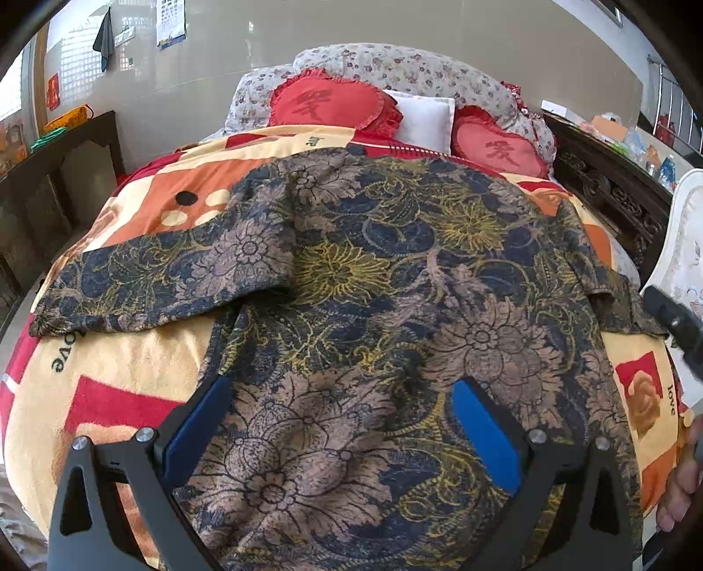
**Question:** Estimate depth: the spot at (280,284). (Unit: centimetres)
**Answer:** Roughly 20.1 centimetres.

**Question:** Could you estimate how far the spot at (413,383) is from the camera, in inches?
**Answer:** Roughly 6.9 inches.

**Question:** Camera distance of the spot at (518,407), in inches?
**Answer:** Roughly 6.3 inches.

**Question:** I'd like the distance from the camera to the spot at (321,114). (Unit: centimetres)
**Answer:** Its depth is about 63.2 centimetres.

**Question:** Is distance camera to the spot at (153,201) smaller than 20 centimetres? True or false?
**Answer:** false

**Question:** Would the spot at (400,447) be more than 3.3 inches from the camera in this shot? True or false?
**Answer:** true

